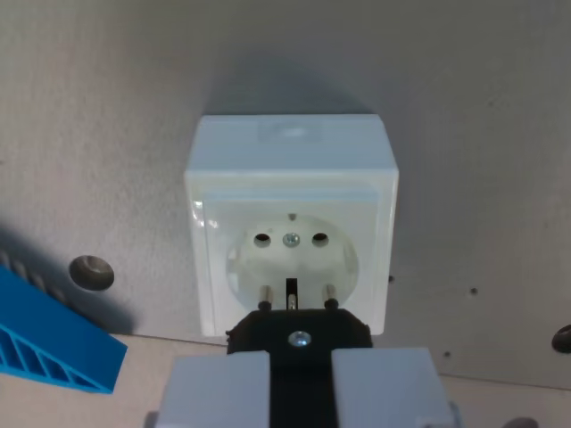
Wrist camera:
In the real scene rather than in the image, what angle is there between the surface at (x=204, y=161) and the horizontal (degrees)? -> roughly 89°
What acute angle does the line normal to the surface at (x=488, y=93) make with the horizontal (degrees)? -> roughly 90°
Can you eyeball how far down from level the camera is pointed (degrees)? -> roughly 60°
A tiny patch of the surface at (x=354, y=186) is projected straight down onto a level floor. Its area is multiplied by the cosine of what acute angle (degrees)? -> roughly 23°
